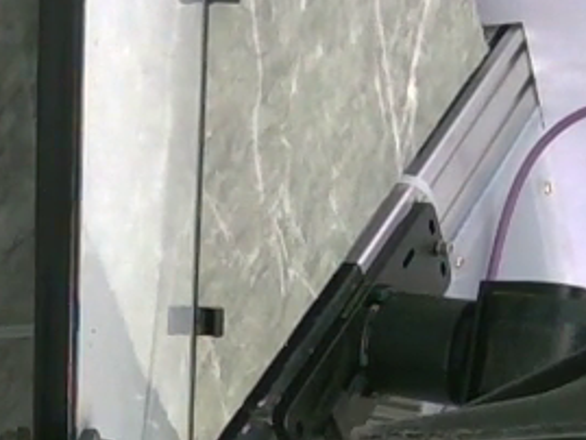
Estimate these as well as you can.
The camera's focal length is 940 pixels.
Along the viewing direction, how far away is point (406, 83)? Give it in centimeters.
62.5

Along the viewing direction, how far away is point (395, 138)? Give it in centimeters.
61.9

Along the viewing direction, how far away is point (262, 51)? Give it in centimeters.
49.6

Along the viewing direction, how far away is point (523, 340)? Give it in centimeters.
50.7

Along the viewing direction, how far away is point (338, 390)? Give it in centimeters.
55.8

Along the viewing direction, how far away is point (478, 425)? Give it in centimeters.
20.9

